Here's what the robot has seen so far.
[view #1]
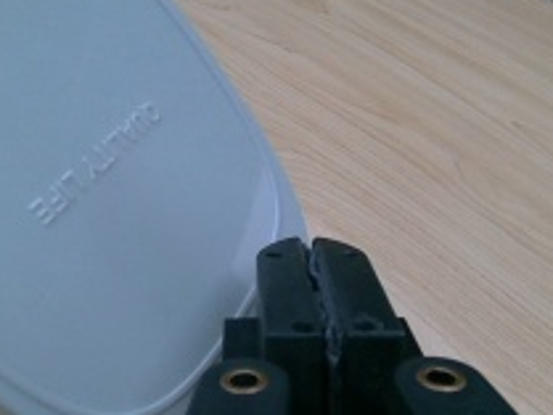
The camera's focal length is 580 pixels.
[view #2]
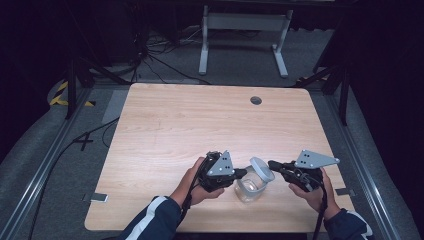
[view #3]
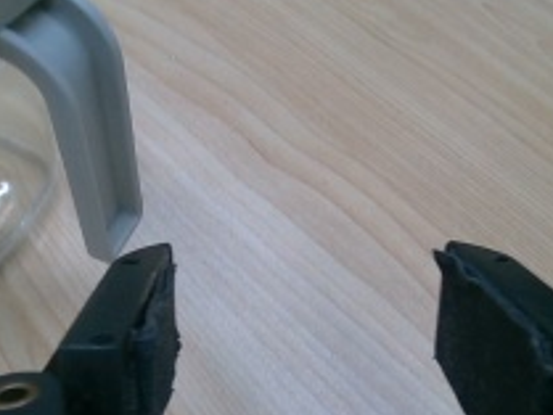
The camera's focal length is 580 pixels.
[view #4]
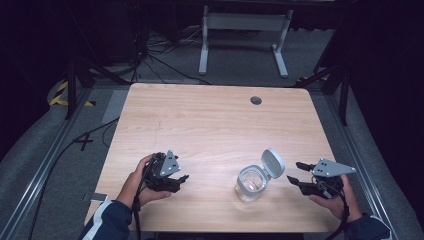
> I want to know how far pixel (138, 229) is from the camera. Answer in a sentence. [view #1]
I'd say 112 mm.
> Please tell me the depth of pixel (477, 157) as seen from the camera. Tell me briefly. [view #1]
Roughly 337 mm.
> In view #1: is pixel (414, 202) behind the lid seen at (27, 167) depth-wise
yes
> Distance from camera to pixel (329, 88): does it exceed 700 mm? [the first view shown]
no
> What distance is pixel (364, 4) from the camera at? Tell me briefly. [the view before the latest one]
317 mm, roughly.
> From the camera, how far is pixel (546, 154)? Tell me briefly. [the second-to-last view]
265 mm or so.
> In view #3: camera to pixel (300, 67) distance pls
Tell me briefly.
273 mm from the camera.
